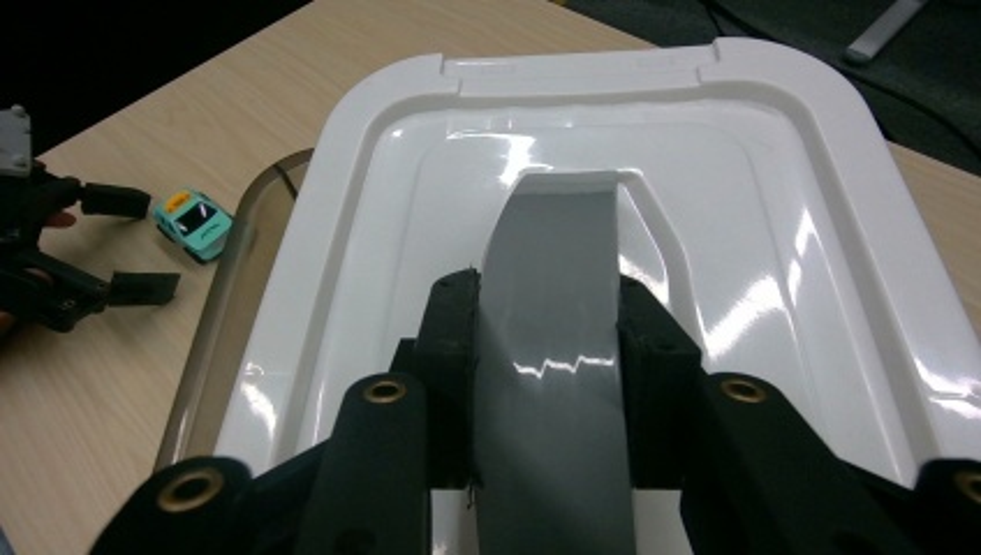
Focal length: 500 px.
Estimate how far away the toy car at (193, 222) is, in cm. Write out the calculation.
Physical size ~ 3.6 cm
Opposite edges: (179, 241), (211, 201)
Size in the image = sqrt((211 - 179)**2 + (241 - 201)**2) = 51 px
Depth = focal length * physical size / size in the image = 500 * 3.6 / 51 = 35.3 cm
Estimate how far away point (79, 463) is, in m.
0.297
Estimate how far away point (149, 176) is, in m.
0.423
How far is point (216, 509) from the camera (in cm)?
5.6
